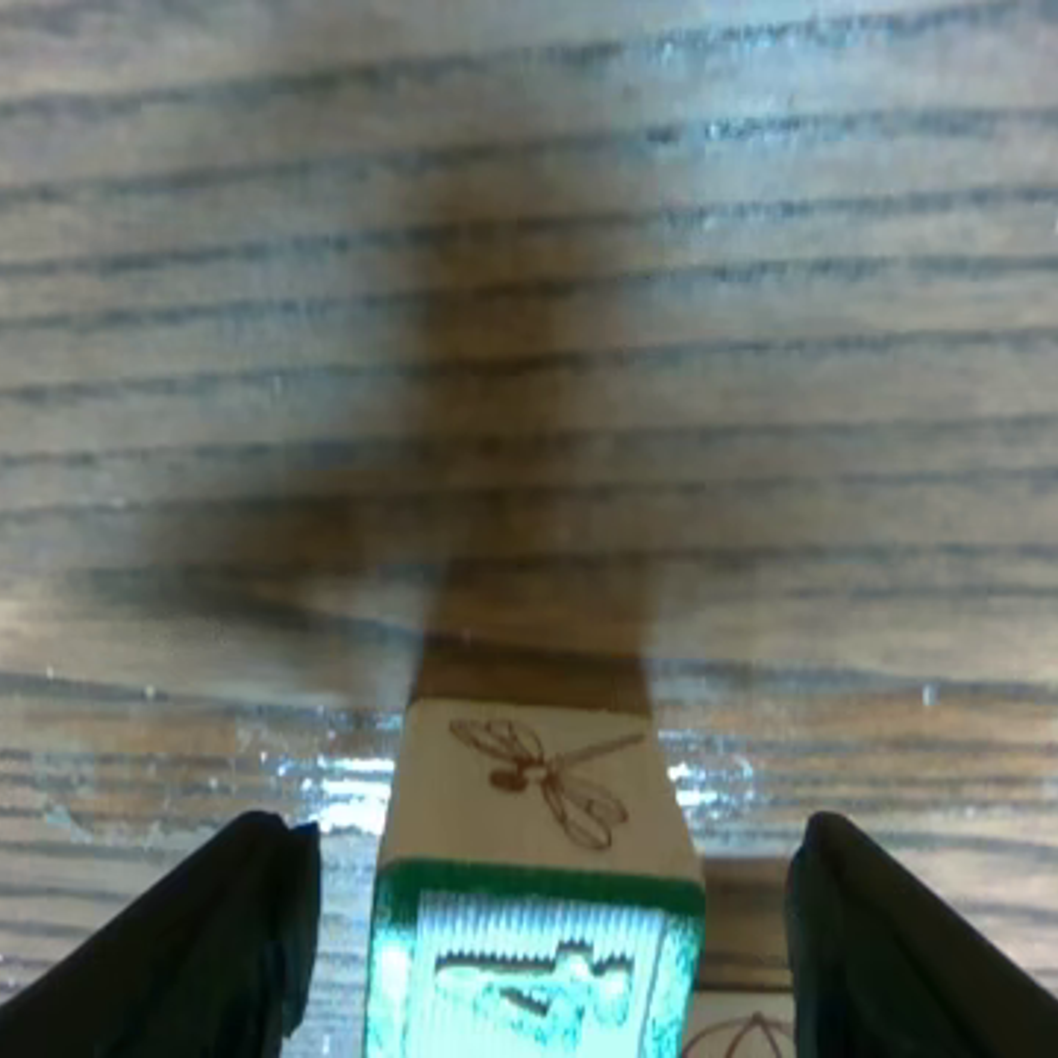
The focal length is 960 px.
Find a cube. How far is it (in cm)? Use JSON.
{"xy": [539, 897], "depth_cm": 8.9}
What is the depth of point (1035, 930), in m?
0.124
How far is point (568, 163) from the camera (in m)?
0.096
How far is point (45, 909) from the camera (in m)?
0.123
